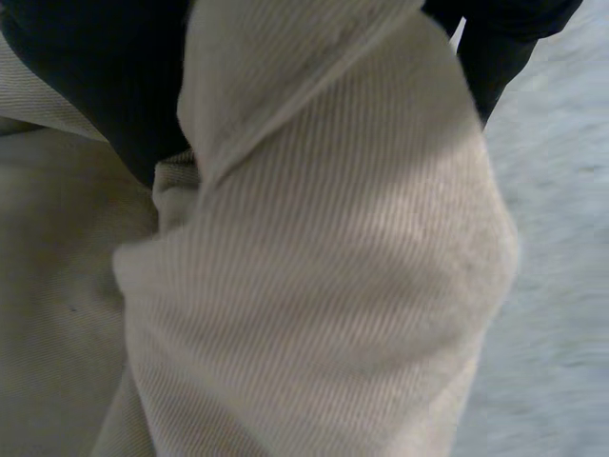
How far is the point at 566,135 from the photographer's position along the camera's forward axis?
0.51 metres

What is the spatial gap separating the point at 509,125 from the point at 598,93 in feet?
0.40

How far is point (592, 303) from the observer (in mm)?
446

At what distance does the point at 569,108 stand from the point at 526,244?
0.21m

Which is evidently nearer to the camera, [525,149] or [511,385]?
[511,385]

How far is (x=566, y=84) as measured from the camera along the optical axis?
0.53m

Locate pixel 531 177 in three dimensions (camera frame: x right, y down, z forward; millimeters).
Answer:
(313, -65, 506)

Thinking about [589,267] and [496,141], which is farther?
[496,141]

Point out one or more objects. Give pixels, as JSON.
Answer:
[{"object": "cloth", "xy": [314, 277]}]

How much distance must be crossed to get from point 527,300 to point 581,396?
0.377 ft

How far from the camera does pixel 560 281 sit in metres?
0.46

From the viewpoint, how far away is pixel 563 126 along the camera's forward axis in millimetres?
517

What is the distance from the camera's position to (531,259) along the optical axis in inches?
18.74

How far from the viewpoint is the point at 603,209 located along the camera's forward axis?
0.47 m

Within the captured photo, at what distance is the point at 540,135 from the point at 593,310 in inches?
9.48

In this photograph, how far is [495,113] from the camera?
0.55 meters

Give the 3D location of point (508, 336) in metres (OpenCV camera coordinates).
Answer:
(0.254, 0.136, 0.456)
